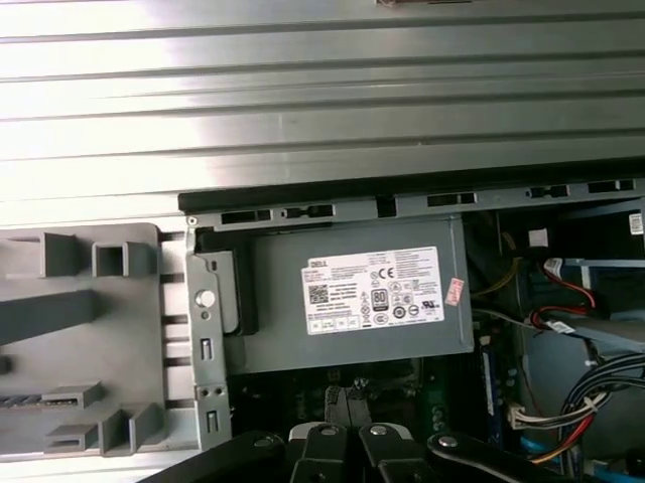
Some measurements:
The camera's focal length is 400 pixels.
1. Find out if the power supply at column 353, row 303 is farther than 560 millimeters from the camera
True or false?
false
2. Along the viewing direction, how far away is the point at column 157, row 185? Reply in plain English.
Somewhere near 382 millimeters.
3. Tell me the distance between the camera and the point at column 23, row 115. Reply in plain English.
The depth is 382 millimeters.
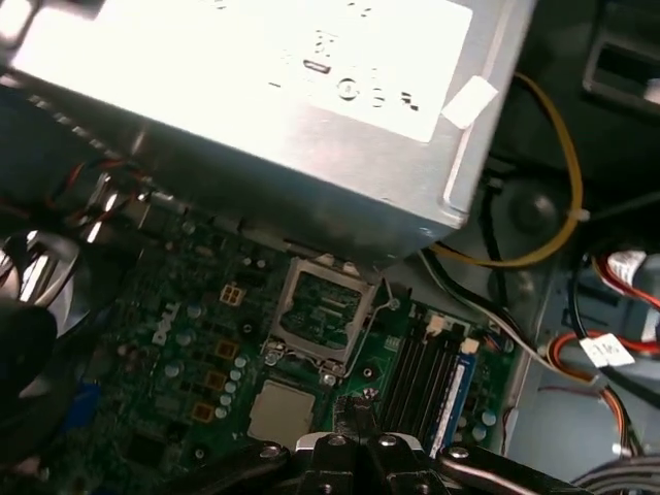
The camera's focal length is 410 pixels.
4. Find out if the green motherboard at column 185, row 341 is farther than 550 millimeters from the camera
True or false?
false
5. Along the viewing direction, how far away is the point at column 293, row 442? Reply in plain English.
Somewhere near 228 millimeters.
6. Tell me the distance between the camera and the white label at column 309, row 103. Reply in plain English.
The depth is 110 millimeters.
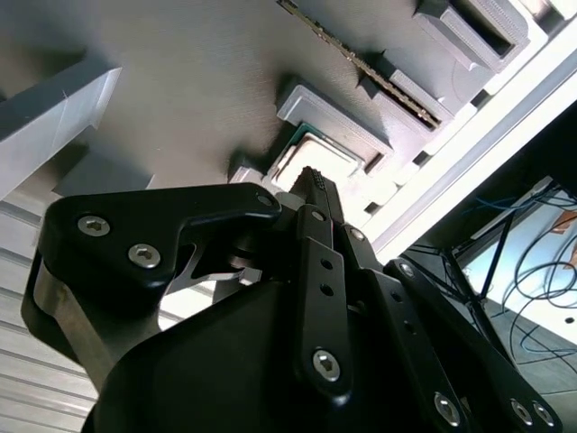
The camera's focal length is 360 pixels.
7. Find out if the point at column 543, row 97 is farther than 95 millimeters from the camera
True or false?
true
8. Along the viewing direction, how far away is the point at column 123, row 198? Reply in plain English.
Somewhere near 88 millimeters.
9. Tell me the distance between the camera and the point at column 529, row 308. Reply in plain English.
The depth is 1415 millimeters.
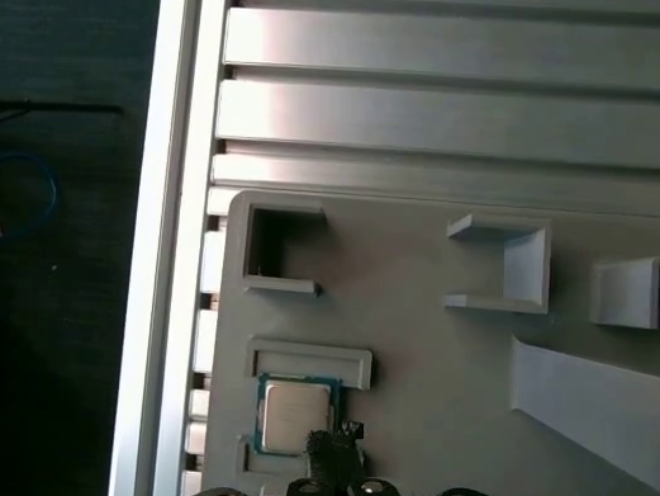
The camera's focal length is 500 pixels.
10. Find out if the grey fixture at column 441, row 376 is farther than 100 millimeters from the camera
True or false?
true
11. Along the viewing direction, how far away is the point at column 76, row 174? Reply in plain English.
Somewhere near 1118 millimeters.
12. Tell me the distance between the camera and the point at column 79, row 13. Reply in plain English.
The depth is 1154 millimeters.
